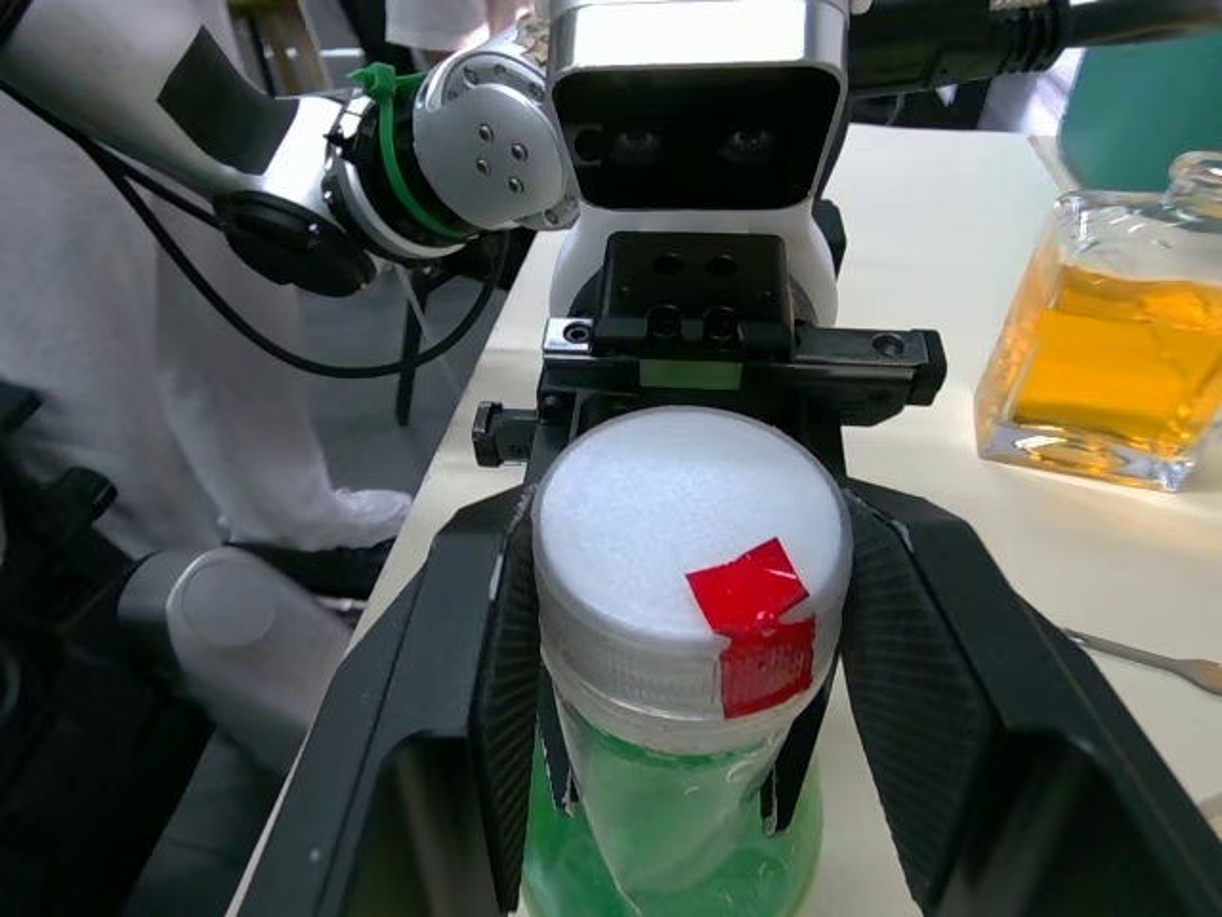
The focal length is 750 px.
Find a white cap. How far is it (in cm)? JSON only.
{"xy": [663, 495], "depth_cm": 8.8}
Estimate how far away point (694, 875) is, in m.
0.122
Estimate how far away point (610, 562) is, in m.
0.081
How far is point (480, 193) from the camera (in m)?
0.244
